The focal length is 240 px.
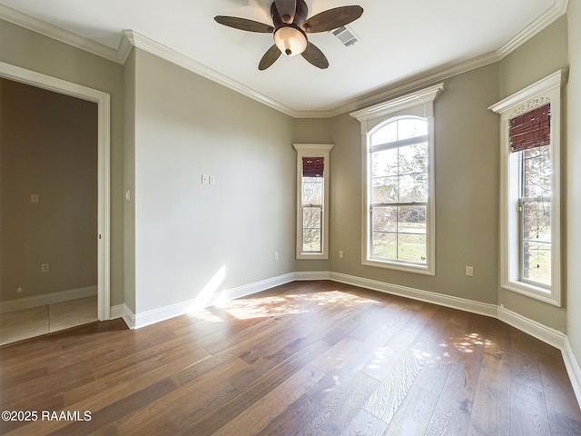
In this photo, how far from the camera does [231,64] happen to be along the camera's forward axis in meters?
2.72

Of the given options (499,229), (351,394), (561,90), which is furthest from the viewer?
(499,229)

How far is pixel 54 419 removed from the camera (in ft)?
4.21

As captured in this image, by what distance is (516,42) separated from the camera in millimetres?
2299

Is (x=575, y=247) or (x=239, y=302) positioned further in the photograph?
(x=239, y=302)

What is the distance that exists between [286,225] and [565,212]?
306cm

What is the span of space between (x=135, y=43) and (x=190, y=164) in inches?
47.6

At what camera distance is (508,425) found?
1250mm

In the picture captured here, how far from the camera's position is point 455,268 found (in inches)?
111

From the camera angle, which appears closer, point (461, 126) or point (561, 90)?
point (561, 90)

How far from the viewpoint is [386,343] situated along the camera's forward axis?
2.03m

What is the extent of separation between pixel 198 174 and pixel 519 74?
11.4 feet

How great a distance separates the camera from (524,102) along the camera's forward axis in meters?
2.23

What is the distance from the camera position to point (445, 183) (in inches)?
113

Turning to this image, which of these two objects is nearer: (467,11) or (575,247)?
(575,247)

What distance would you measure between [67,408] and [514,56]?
180 inches

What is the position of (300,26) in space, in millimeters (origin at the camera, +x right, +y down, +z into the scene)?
(78, -1561, 1922)

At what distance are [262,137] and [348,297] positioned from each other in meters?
2.58

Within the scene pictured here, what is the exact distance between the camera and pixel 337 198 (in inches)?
154

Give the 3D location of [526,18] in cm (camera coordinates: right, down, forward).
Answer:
(208, -175, 206)

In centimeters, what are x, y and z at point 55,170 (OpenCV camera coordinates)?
(-303, -61, 304)

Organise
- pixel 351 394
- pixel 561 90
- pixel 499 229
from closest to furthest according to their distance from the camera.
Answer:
pixel 351 394
pixel 561 90
pixel 499 229

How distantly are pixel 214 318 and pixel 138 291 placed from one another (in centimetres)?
80
